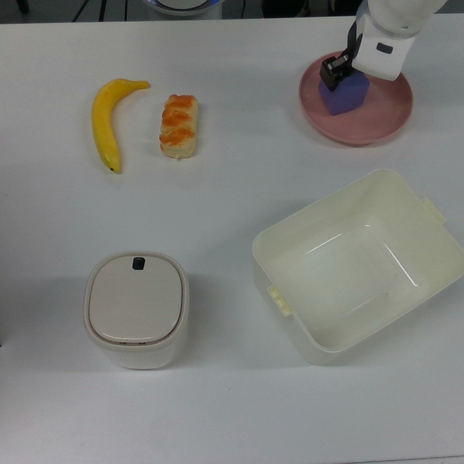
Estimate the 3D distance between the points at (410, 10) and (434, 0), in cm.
3.1
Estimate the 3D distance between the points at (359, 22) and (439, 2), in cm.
11.9
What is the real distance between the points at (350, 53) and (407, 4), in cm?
16.2
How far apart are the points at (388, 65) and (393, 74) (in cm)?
1.4
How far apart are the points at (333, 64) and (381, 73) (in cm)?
11.8
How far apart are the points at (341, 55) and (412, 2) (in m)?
0.191
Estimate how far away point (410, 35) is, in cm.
76.3
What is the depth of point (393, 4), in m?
0.708
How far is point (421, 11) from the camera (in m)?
0.700
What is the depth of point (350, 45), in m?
0.842
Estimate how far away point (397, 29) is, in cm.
74.6
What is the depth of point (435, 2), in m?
0.683
